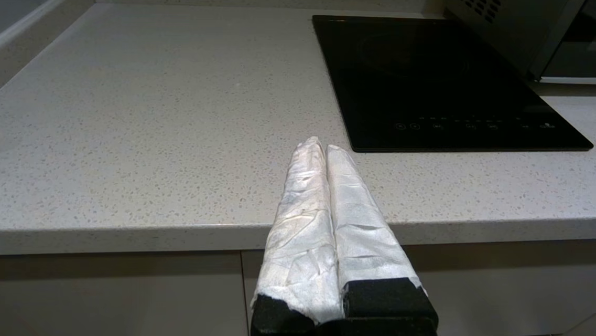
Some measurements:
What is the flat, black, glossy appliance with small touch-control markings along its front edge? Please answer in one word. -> Cooktop
Give me the range from the camera to the point at <164, 67>. -> 54.2 centimeters
how far apart the point at <164, 67> and the microwave @ <526, 24> -> 57.4 centimeters
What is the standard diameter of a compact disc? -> 12 centimetres
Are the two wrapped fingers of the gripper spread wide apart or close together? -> Close together
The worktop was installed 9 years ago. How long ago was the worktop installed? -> 9 years ago
How far does the microwave @ <526, 24> lie from the point of view of this shot? -> 54.2 centimeters
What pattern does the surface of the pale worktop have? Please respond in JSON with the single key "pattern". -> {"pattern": "speckled"}
